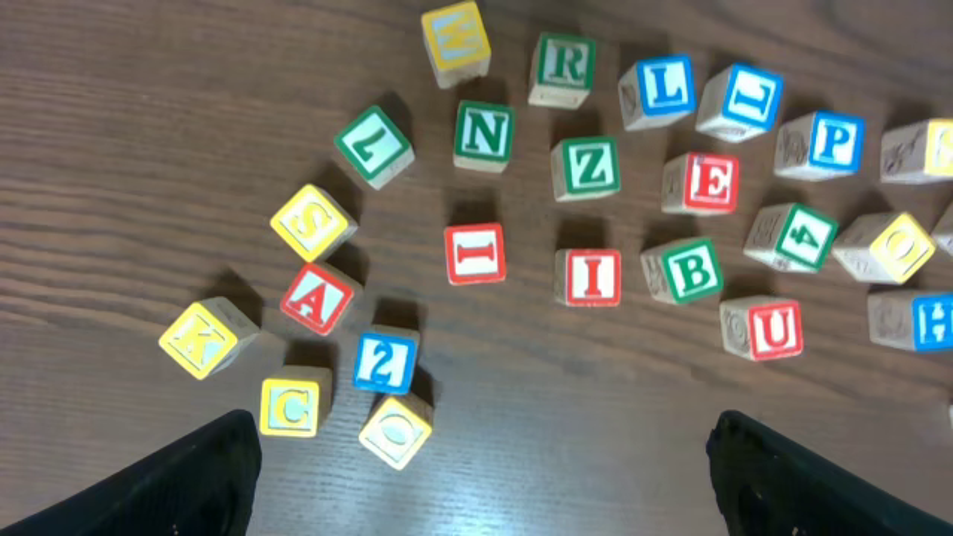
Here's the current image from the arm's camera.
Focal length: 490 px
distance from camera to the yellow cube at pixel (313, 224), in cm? The depth is 25.1 cm.
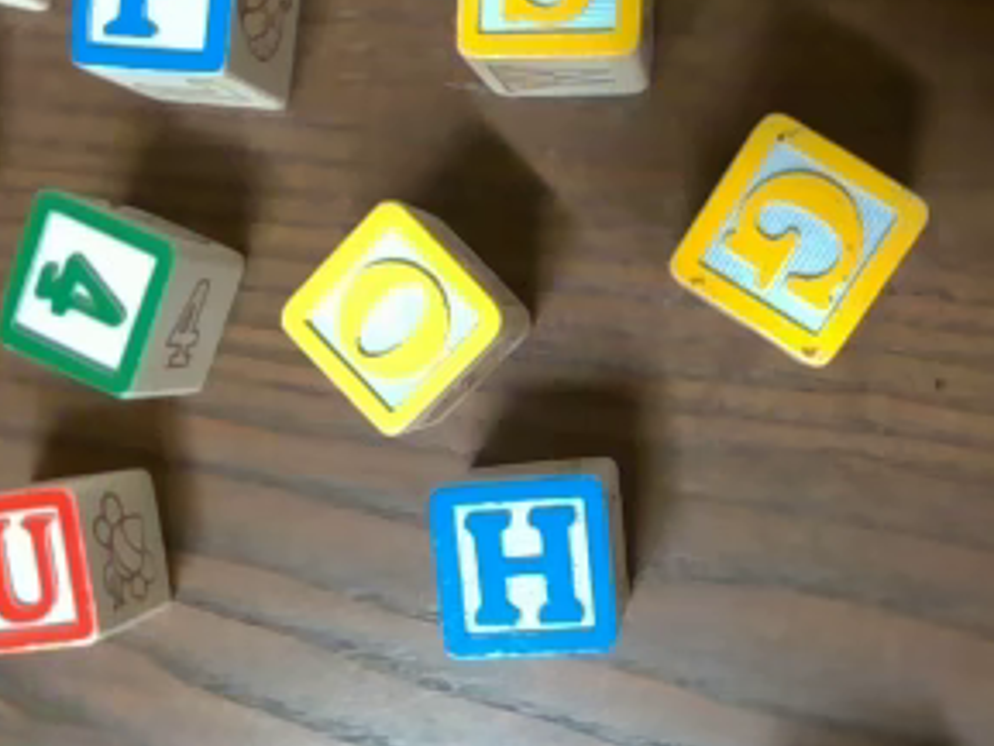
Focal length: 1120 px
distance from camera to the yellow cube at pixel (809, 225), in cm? The depth is 17.5 cm.
